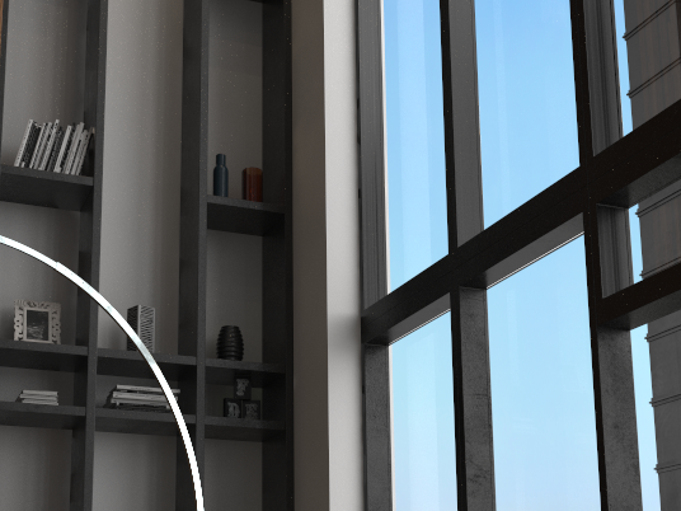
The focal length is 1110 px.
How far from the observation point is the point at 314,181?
5.39m

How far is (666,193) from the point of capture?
342 centimetres

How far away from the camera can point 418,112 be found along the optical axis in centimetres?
507

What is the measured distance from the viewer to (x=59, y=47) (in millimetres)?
5773

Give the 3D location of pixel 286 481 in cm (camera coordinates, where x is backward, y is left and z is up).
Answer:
(-514, 25, -106)

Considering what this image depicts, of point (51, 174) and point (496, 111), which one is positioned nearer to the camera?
point (496, 111)

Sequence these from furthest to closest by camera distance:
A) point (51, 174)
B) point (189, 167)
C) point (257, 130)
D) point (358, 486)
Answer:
point (257, 130) → point (189, 167) → point (51, 174) → point (358, 486)

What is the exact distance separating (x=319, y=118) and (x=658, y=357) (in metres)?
2.91

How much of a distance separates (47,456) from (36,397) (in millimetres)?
386

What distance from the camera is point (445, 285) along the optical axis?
4389mm

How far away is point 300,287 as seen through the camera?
5.39m

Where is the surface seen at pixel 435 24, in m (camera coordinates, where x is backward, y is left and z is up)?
(-5.03, -0.41, 0.98)

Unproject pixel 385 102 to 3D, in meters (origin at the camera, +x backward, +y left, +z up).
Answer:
(-5.41, -0.21, 0.71)

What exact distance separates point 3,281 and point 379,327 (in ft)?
5.96

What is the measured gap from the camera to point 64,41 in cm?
580

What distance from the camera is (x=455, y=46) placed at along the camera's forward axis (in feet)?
15.2

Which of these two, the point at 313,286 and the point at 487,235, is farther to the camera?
the point at 313,286

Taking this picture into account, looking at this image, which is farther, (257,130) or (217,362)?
(257,130)

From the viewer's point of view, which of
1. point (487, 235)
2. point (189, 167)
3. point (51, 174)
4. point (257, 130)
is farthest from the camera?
point (257, 130)

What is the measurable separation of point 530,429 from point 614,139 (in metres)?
1.01

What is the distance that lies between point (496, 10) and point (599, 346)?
1.66 m

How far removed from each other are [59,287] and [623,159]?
2941 mm

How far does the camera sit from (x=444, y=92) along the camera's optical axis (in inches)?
182
